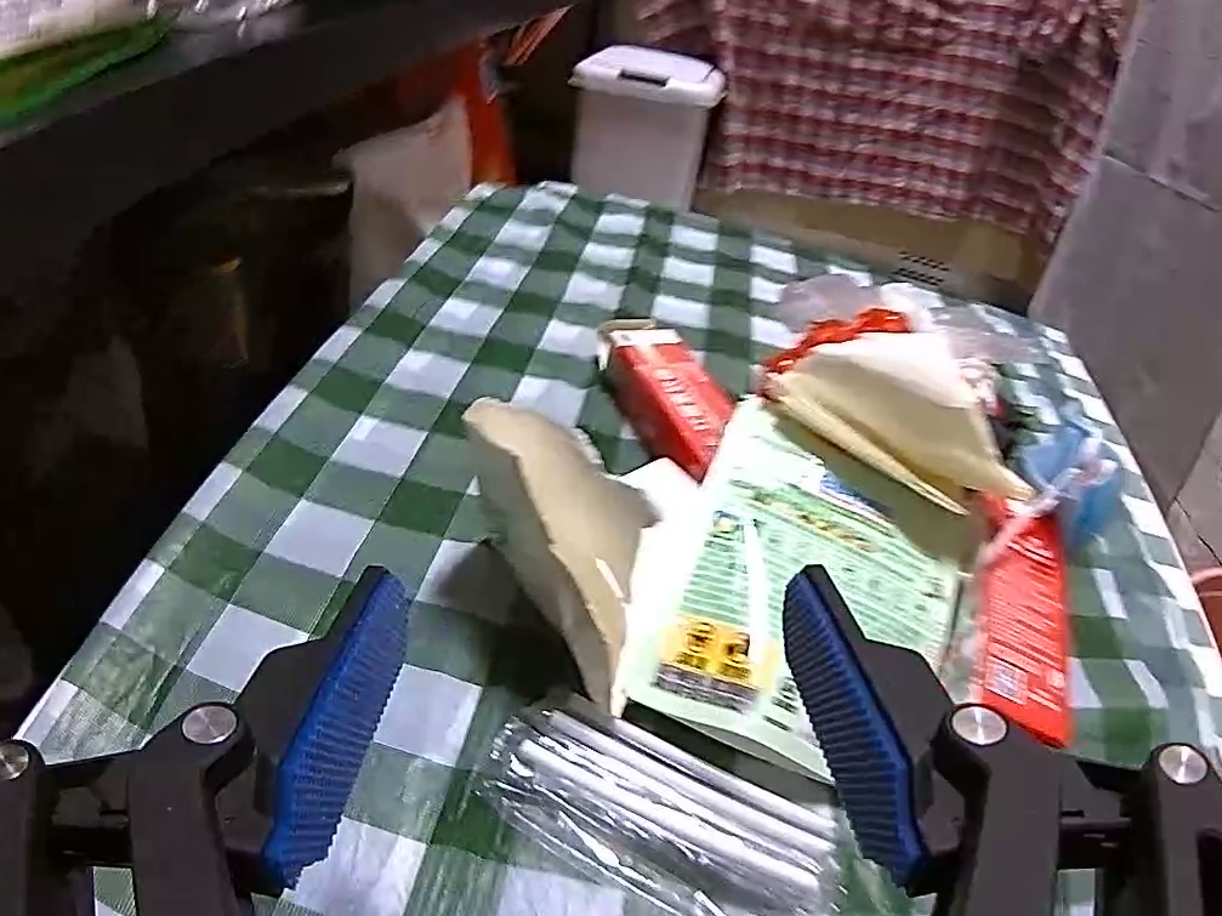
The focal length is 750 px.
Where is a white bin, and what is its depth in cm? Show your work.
Pixel: (647, 103)
Edge pixels: (578, 112), (706, 136)
Apparent size = √((706 − 578)² + (136 − 112)²) = 130 px
Actual size ≈ 17.4 cm
Distance from the camera = focal length × actual size ÷ apparent size = 750 × 17.4 ÷ 130 = 100.4 cm
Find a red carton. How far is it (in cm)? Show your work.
Pixel: (674, 404)
Edge pixels: (628, 420), (702, 364)
Apparent size = √((702 − 628)² + (420 − 364)²) = 93 px
Actual size ≈ 4.3 cm
Distance from the camera = focal length × actual size ÷ apparent size = 750 × 4.3 ÷ 93 = 34.7 cm
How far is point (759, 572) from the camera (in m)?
0.23
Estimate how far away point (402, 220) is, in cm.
58.5
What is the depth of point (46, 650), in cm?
19.3
